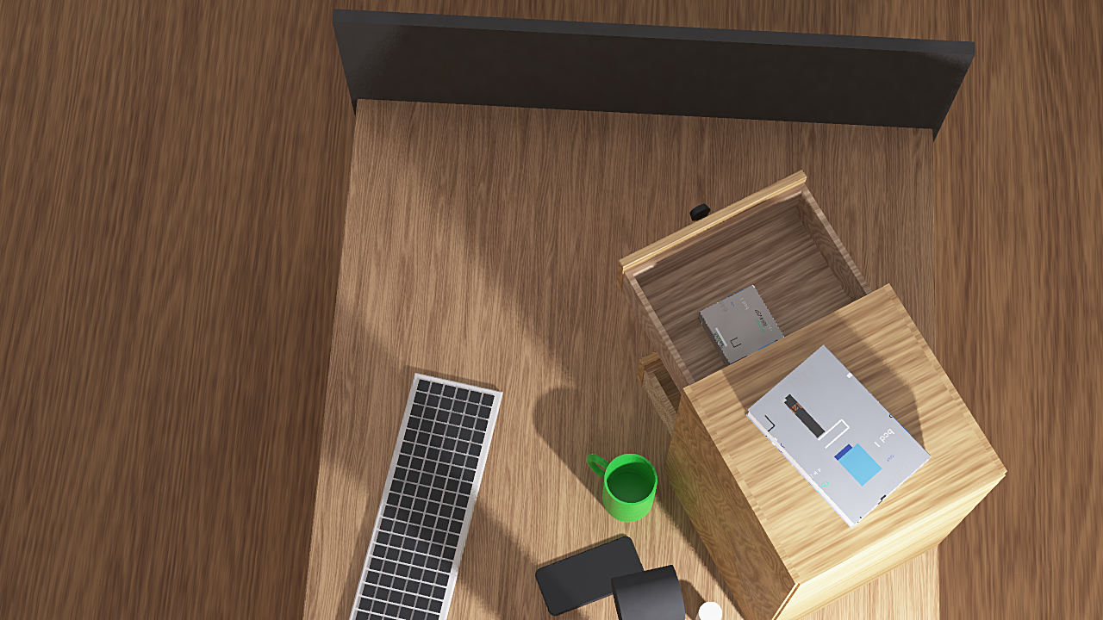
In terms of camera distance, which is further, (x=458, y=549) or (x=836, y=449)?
(x=458, y=549)

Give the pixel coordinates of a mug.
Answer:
[626,485]

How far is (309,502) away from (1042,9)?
5.606ft

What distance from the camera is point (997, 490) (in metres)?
3.18

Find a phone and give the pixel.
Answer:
(586, 575)

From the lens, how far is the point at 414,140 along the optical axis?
2709mm

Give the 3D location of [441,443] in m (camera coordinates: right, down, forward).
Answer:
(-0.156, 0.189, 2.535)

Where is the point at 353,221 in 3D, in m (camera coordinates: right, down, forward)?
(-0.295, -0.132, 2.665)

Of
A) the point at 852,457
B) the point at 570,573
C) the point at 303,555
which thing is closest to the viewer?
the point at 852,457

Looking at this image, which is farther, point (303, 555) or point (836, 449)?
point (303, 555)

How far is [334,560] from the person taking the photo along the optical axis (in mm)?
2494

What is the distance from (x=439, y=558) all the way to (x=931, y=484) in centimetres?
72.3

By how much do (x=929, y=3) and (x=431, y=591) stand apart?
1703mm

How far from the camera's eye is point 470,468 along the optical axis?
8.279 feet

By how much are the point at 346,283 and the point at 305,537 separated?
695 mm

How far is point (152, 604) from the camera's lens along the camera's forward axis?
3114mm

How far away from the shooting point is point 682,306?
229.1 cm

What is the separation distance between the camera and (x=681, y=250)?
7.355 ft

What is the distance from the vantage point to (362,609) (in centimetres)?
245.4
